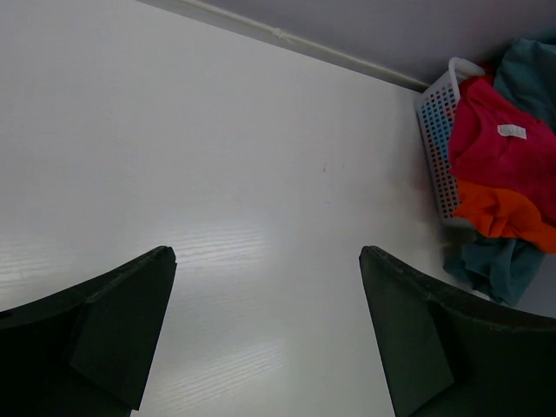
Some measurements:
> what is distance of the spot at pixel (162,389) to the camera
[a] 63.3 cm [b] 32.9 cm [c] 121.9 cm [d] 17.1 cm
[b] 32.9 cm
> the spot at pixel (252,316) vs the spot at pixel (409,395), which is further away
[a] the spot at pixel (252,316) [b] the spot at pixel (409,395)
[a] the spot at pixel (252,316)
> In terms of distance to the camera, which is greater: the spot at pixel (272,23) or the spot at pixel (436,62)?
[a] the spot at pixel (272,23) [b] the spot at pixel (436,62)
[b] the spot at pixel (436,62)
> i need the depth for the spot at pixel (258,130)
[a] 45.7 cm [b] 73.5 cm [c] 28.5 cm [d] 118.2 cm
[a] 45.7 cm
> Can you estimate how far the spot at pixel (436,62) is from the spot at pixel (216,108)?
[a] 87.0 cm [b] 50.4 cm [c] 16.9 cm [d] 29.2 cm
[b] 50.4 cm
> distance from camera to the spot at pixel (216,108)?
[a] 29.0 cm [b] 19.8 cm [c] 42.5 cm [d] 13.5 cm
[c] 42.5 cm
